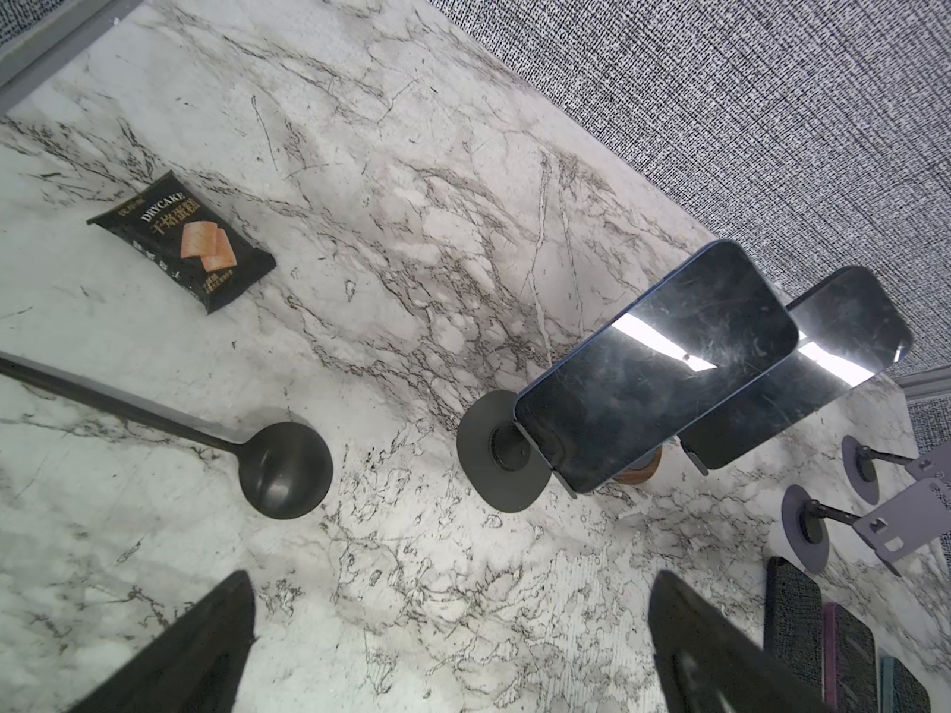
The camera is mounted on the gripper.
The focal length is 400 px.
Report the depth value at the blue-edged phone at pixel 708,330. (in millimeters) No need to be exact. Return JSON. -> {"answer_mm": 209}
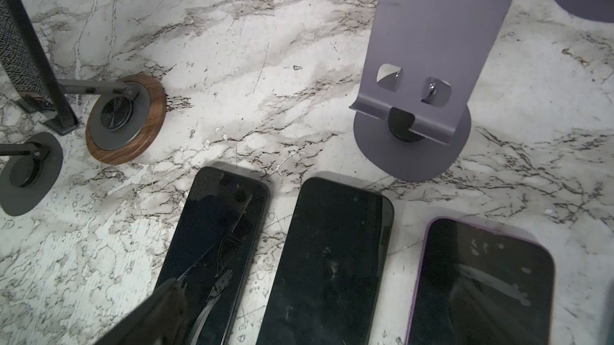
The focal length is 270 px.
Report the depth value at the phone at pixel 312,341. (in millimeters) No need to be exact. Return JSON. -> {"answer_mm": 181}
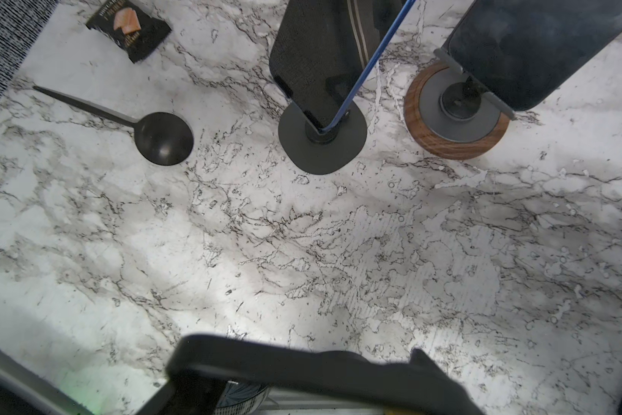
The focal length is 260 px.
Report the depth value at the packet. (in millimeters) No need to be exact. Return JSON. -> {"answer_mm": 275}
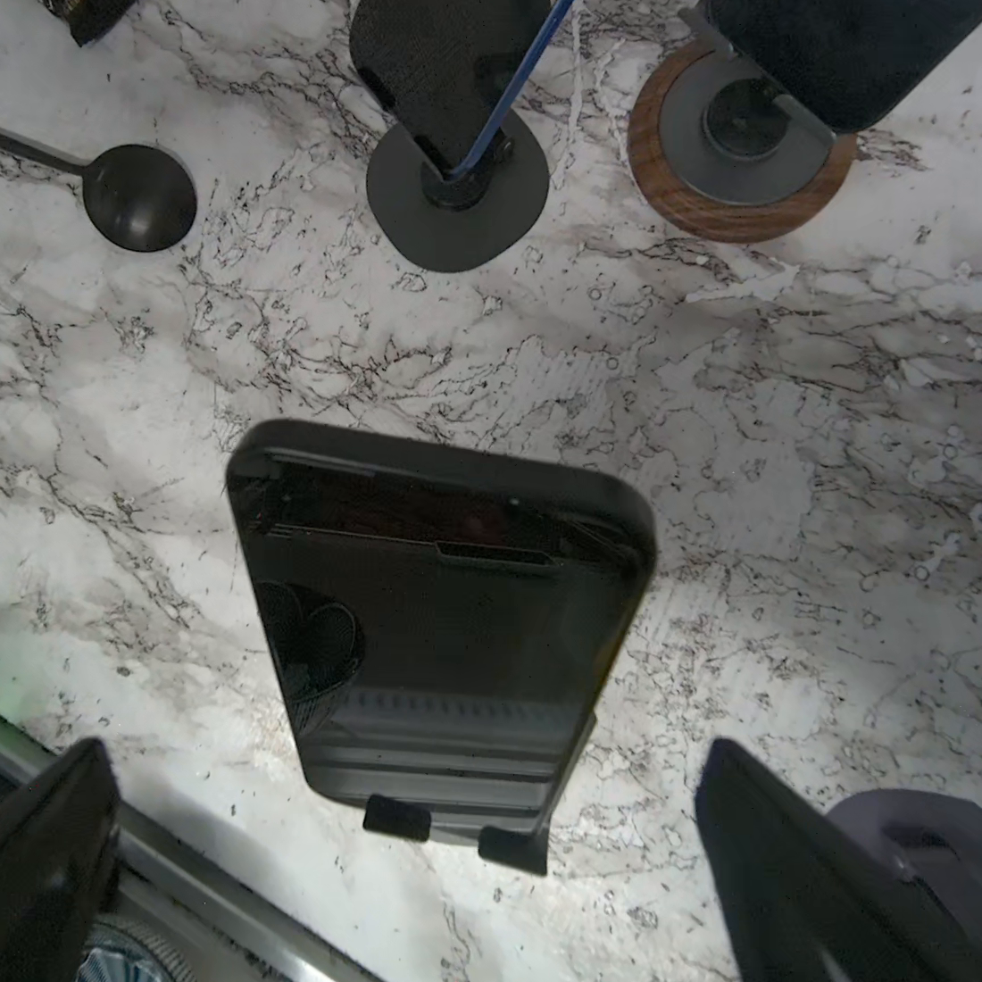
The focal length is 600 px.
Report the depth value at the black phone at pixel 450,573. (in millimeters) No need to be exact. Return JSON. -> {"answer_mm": 108}
